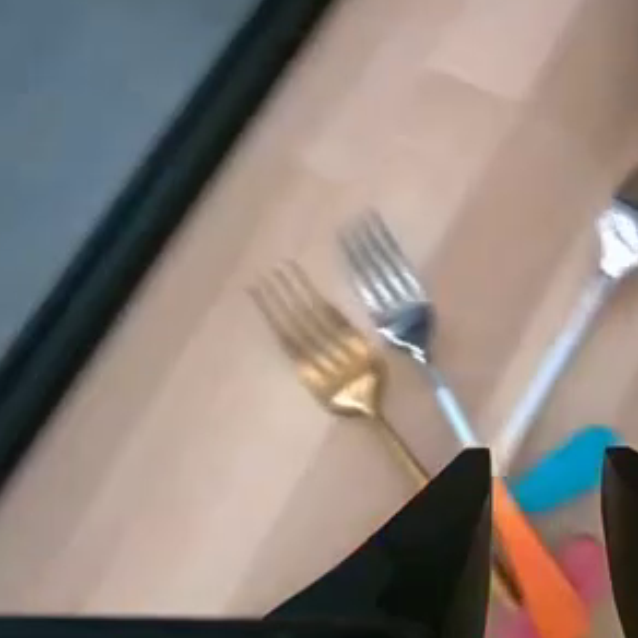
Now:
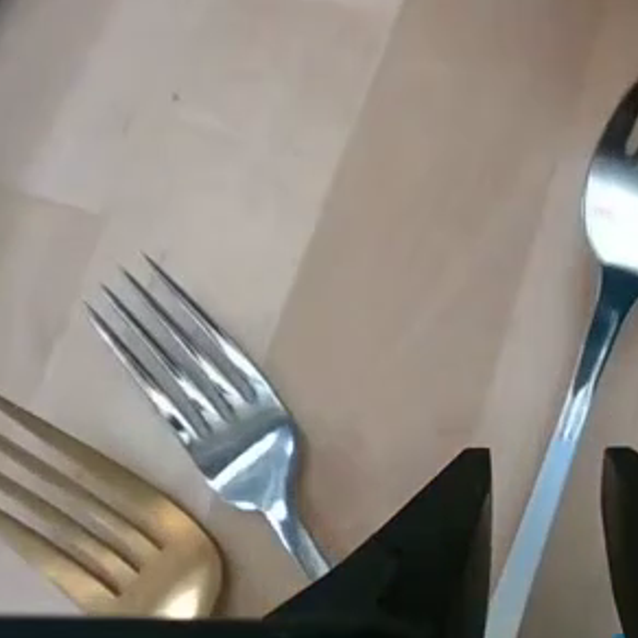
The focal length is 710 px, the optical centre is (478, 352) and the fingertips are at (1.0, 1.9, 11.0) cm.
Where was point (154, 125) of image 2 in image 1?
[377, 140]
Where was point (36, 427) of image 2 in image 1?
[304, 283]
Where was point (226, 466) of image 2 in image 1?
[390, 324]
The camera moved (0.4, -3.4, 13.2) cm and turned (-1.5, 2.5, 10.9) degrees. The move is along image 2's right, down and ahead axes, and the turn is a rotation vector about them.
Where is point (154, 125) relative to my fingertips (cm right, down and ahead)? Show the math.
Match in image 1: (377, 140)
Lens distortion: small
Without the rotation = (377, 140) rotated by (1.5, -2.5, -10.9) degrees = (304, 144)
Parallax in x = 304 - 154 = 150 px
Pixels from centre = 304 - 478 = -174 px
Depth = (focal length * move right - pixels from centre * move ahead) / parallax = (710 * 0.4 - (-174) * 13.2) / 150 = (284 - (-2296.8)) / 150 = 2580.8 / 150 = 17.2 cm
Right of the camera = (x - centre x) * depth / focal length = (154 - 478) * 17.2 / 710 = -7.8 cm
Down from the camera = (y - centre y) * depth / focal length = (125 - 352) * 17.2 / 710 = -5.5 cm
From the fingertips = (right, down, depth) - fingertips = (-7.8, -5.5, 17.2) - (1.0, 1.9, 11.0) = (-8.8, -7.4, 6.2) cm
Between the fingers? no
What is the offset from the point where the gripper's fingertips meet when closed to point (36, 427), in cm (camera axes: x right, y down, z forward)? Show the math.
Match in image 1: (304, 283)
Lens distortion: small
Without the rotation = (304, 283) rotated by (1.5, -2.5, -10.9) degrees = (259, 301)
Parallax in x = 259 - 36 = 223 px
Pixels from centre = 259 - 478 = -219 px
Depth = (focal length * move right - pixels from centre * move ahead) / parallax = (710 * 0.4 - (-219) * 13.2) / 223 = (284 - (-2890.8)) / 223 = 3174.8 / 223 = 14.2 cm
Right of the camera = (x - centre x) * depth / focal length = (36 - 478) * 14.2 / 710 = -8.8 cm
Down from the camera = (y - centre y) * depth / focal length = (427 - 352) * 14.2 / 710 = 1.5 cm
From the fingertips = (right, down, depth) - fingertips = (-8.8, 1.5, 14.2) - (1.0, 1.9, 11.0) = (-9.8, -0.4, 3.2) cm
Between the fingers? no
